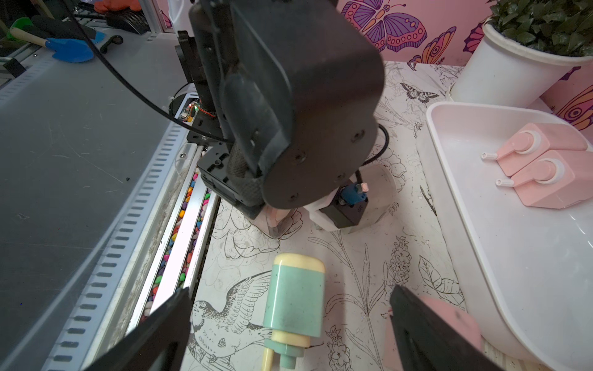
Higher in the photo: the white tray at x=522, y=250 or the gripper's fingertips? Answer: The white tray at x=522, y=250.
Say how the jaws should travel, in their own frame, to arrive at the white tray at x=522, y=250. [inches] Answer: Right: 13.2in, down: 5.2in, forward: 6.7in.
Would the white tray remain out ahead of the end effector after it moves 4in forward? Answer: Yes.
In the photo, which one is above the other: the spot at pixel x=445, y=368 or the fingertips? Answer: The fingertips.
